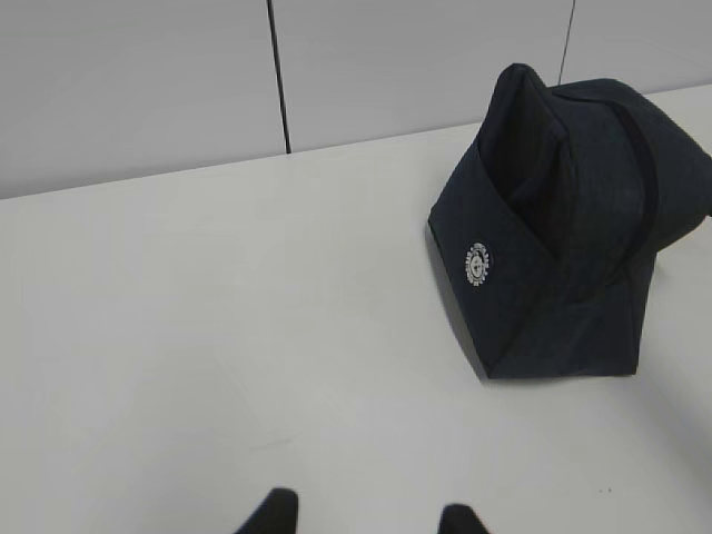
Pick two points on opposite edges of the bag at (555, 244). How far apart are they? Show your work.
Physical span ≈ 24.4 cm
Edge pixels: (492, 378), (629, 88)
Span in the image = √((629 − 492)² + (378 − 88)²) = 321 px
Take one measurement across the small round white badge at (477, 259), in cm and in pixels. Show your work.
Physical span ≈ 3.5 cm
Edge pixels: (477, 243), (477, 286)
Span in the image = 286 − 243 = 43 px
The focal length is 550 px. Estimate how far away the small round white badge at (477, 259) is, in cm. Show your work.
Distance from the camera = focal length × physical span / span in the image = 550 × 3.5 / 43 = 44.8 cm
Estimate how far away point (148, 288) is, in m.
0.52
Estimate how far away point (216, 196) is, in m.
0.63
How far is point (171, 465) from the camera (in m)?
0.39
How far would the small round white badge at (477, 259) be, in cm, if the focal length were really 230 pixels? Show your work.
Distance from the camera = focal length × physical span / span in the image = 230 × 3.5 / 43 = 18.7 cm
